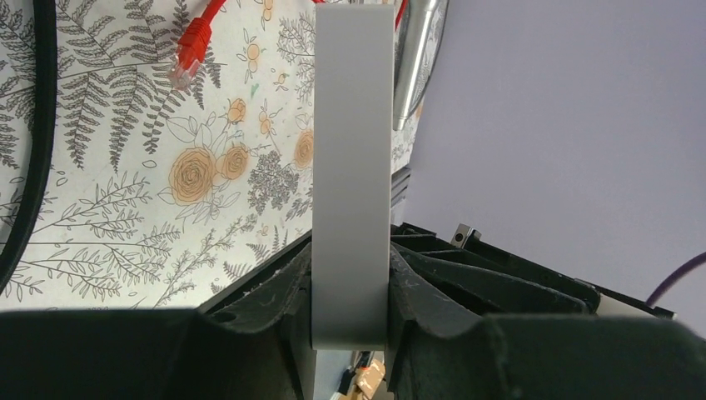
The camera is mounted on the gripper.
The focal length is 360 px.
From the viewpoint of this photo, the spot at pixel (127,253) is 21.2 centimeters away.
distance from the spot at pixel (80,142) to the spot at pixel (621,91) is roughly 82.4 centimeters
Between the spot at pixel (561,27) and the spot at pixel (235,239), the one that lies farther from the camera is the spot at pixel (561,27).
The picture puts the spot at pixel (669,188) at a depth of 67.8 centimeters.
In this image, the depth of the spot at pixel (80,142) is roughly 16.9 centimeters.
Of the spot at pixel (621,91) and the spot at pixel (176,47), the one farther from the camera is the spot at pixel (621,91).
